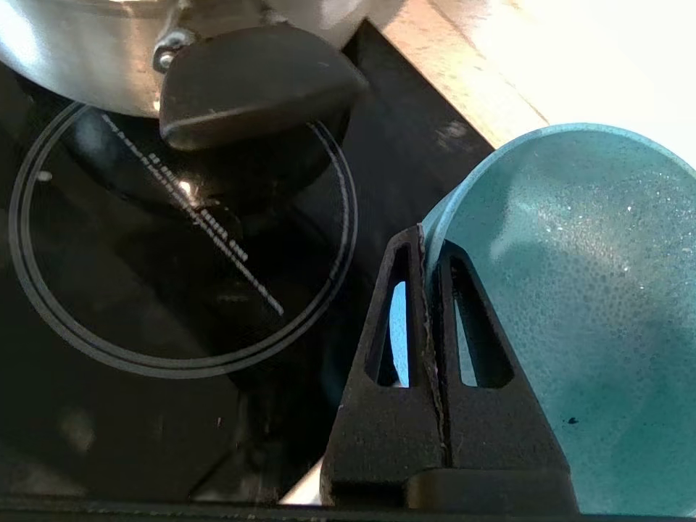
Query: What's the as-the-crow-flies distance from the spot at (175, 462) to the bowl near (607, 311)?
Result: It comes to 23.0 centimeters.
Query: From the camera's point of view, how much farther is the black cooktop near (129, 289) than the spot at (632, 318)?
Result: 7.2 centimeters.
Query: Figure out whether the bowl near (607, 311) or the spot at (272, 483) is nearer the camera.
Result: Closer: the bowl near (607, 311)
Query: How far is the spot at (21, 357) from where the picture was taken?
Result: Depth: 25.7 centimeters.
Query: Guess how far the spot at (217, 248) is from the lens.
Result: Estimated at 29.2 centimeters.
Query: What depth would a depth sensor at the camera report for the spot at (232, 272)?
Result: Roughly 28.8 centimeters.
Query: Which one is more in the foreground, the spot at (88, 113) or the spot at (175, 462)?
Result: It looks like the spot at (175, 462) is nearer.
